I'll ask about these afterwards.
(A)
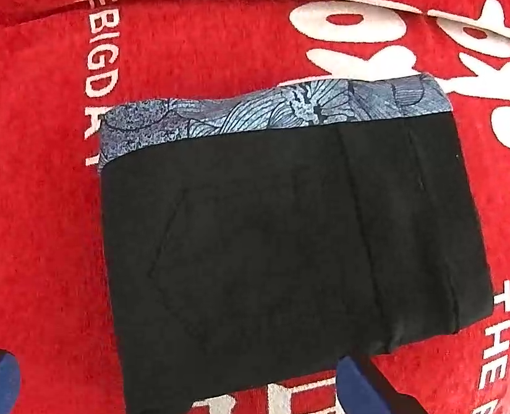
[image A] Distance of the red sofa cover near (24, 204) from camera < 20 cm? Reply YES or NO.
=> NO.
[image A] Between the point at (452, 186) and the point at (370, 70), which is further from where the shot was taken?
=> Probably the point at (370, 70).
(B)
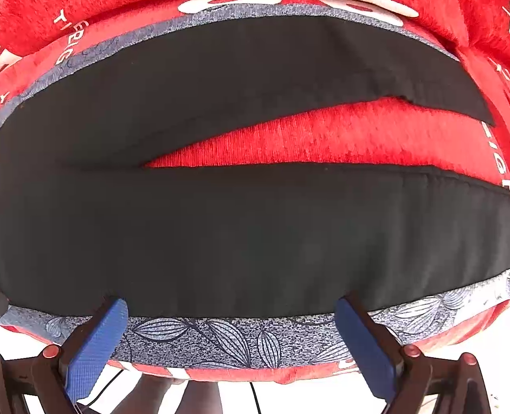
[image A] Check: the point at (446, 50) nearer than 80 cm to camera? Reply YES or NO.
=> YES.
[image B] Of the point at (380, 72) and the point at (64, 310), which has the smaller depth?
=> Going with the point at (64, 310).
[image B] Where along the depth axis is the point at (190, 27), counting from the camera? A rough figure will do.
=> About 22 cm.
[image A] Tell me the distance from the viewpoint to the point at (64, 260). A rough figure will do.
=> 30 cm.
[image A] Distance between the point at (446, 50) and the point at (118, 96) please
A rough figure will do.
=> 38 cm
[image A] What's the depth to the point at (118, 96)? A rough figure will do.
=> 34 cm.
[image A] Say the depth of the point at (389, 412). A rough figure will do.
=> Close to 8 cm.
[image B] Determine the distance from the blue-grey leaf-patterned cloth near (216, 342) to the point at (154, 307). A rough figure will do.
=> It's about 6 cm.
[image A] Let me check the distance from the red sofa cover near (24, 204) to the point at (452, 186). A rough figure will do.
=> That's roughly 37 cm.
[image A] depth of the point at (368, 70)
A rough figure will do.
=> I'd say 37 cm.
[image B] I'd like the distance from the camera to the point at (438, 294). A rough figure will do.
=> 18 cm, roughly.
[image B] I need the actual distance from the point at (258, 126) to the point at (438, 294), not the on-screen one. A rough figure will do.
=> About 24 cm apart.
